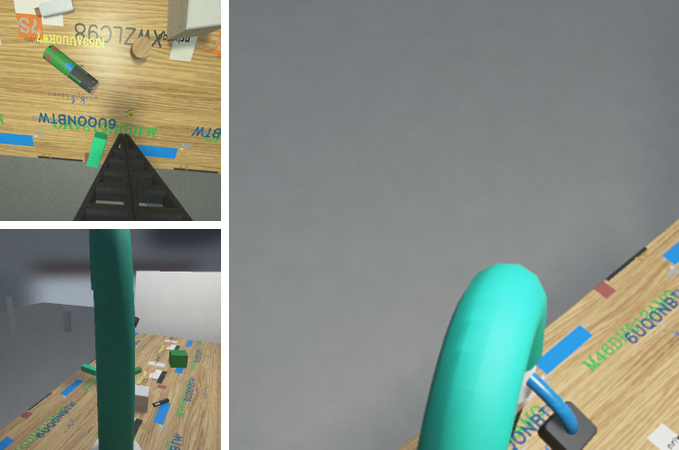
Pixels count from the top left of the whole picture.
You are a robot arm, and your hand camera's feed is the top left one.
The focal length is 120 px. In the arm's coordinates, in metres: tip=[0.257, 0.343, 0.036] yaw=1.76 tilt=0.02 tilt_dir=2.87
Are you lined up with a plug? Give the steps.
Plug: at (54, 8)
Where the gripper would land: (119, 110)
Error right in the picture: about -0.083 m
Error up in the picture: about 0.125 m
Picture right, in the arm's axes = (cos(yaw), sin(yaw)) = (cos(1.76), sin(1.76)) = (-0.188, 0.982)
Picture up, in the arm's axes = (-sin(yaw), cos(yaw)) = (-0.982, -0.188)
Move = error right * picture right + error up * picture up = -0.083 * (-0.188, 0.982) + 0.125 * (-0.982, -0.188) = (-0.107, -0.105) m
Target = tip + move = (0.257, 0.343) + (-0.107, -0.105) = (0.150, 0.238) m
Distance to move = sqrt((-0.107)^2 + (-0.105)^2) = 0.150 m
Lined up (within 0.02 m)? 0.150 >= 0.02, so no
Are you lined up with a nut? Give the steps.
Nut: at (131, 115)
Where the gripper would land: (119, 110)
Error right in the picture: about 0.018 m
Error up in the picture: about -0.007 m
Picture right, in the arm's axes = (cos(yaw), sin(yaw)) = (cos(1.76), sin(1.76)) = (-0.188, 0.982)
Picture up, in the arm's axes = (-sin(yaw), cos(yaw)) = (-0.982, -0.188)
Move = error right * picture right + error up * picture up = 0.018 * (-0.188, 0.982) + (-0.007) * (-0.982, -0.188) = (0.003, 0.019) m
Target = tip + move = (0.257, 0.343) + (0.003, 0.019) = (0.260, 0.362) m
Distance to move = sqrt(0.003^2 + 0.019^2) = 0.019 m
Lined up (within 0.02 m)? 0.019 < 0.02, so yes
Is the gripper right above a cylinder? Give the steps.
Cylinder: at (140, 48)
Where the gripper would land: (119, 110)
Error right in the picture: about 0.018 m
Error up in the picture: about 0.083 m
Picture right, in the arm's axes = (cos(yaw), sin(yaw)) = (cos(1.76), sin(1.76)) = (-0.188, 0.982)
Picture up, in the arm's axes = (-sin(yaw), cos(yaw)) = (-0.982, -0.188)
Move = error right * picture right + error up * picture up = 0.018 * (-0.188, 0.982) + 0.083 * (-0.982, -0.188) = (-0.085, 0.002) m
Target = tip + move = (0.257, 0.343) + (-0.085, 0.002) = (0.172, 0.345) m
Distance to move = sqrt((-0.085)^2 + 0.002^2) = 0.085 m
Lined up (within 0.02 m)? 0.085 >= 0.02, so no
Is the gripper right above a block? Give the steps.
Block: at (96, 149)
Where the gripper would land: (119, 110)
Error right in the picture: about -0.033 m
Error up in the picture: about -0.061 m
Picture right, in the arm's axes = (cos(yaw), sin(yaw)) = (cos(1.76), sin(1.76)) = (-0.188, 0.982)
Picture up, in the arm's axes = (-sin(yaw), cos(yaw)) = (-0.982, -0.188)
Move = error right * picture right + error up * picture up = -0.033 * (-0.188, 0.982) + (-0.061) * (-0.982, -0.188) = (0.066, -0.021) m
Target = tip + move = (0.257, 0.343) + (0.066, -0.021) = (0.323, 0.322) m
Distance to move = sqrt(0.066^2 + (-0.021)^2) = 0.069 m
Lined up (within 0.02 m)? 0.069 >= 0.02, so no
